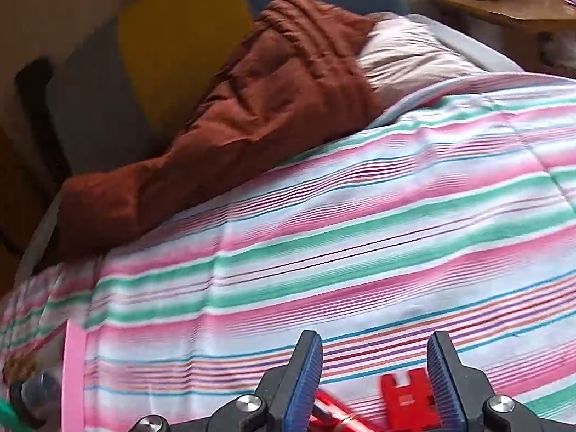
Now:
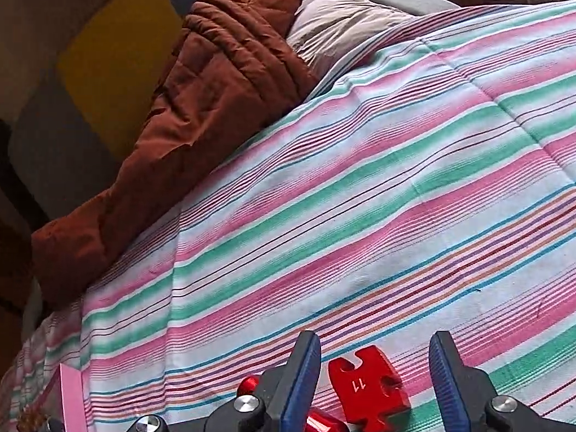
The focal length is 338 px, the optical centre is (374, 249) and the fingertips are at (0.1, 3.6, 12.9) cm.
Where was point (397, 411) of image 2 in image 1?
[436, 427]
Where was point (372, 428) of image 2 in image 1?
out of view
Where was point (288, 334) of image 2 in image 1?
[336, 343]
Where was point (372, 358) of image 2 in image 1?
[420, 378]
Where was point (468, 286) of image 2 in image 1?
[508, 331]
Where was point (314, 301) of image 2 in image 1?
[367, 319]
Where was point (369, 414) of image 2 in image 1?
[413, 427]
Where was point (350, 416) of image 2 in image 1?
[395, 427]
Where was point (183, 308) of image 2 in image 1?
[222, 297]
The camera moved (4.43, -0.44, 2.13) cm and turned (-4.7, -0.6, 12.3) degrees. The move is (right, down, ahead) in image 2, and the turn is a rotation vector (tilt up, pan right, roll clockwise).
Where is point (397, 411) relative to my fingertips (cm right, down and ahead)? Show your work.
Match in image 1: (436, 427)
Lens distortion: too large to triangulate
Depth by eye ≈ 15.2 cm
Right of the camera ≈ 1.2 cm
Down from the camera ≈ 7.9 cm
From the fingertips = (right, down, depth) − fingertips = (1.2, 7.9, 15.2) − (0.1, 3.6, 12.9) = (1.1, 4.3, 2.3) cm
Between the fingers? no
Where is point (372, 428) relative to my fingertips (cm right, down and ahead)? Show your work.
Match in image 1: out of view, so can't triangulate
Depth by eye ≈ 14.8 cm
Right of the camera ≈ -0.1 cm
Down from the camera ≈ 8.7 cm
From the fingertips = (right, down, depth) − fingertips = (-0.1, 8.7, 14.8) − (0.1, 3.6, 12.9) = (-0.2, 5.1, 1.9) cm
Between the fingers? no
